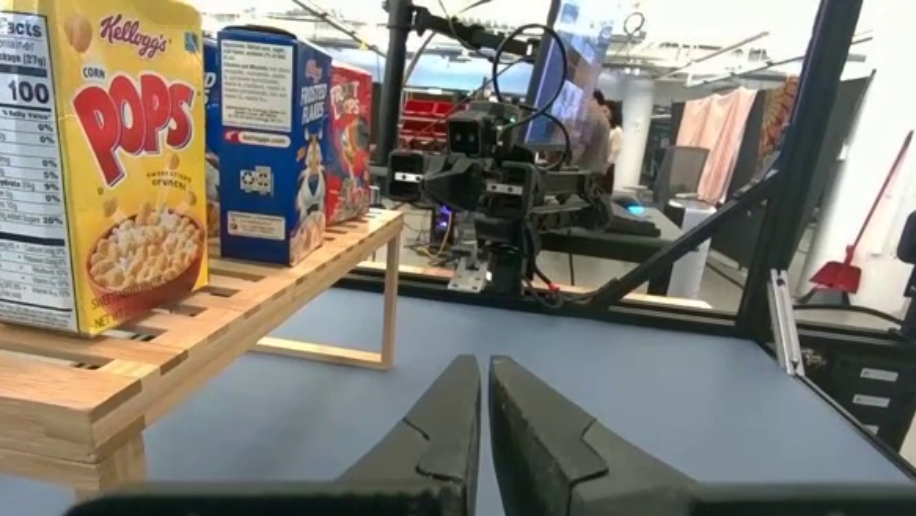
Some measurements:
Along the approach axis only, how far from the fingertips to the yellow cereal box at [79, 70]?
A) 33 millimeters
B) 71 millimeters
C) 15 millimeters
B)

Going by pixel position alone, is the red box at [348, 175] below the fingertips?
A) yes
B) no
B)

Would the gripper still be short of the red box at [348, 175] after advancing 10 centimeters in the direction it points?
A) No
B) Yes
B)

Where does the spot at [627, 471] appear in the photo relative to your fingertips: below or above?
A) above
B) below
B)

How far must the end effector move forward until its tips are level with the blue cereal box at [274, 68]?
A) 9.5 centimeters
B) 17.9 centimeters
B)

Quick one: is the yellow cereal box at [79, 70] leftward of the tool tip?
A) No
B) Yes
B)

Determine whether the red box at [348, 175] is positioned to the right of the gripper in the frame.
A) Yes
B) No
B)

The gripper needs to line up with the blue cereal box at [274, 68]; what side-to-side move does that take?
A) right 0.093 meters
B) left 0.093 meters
B)

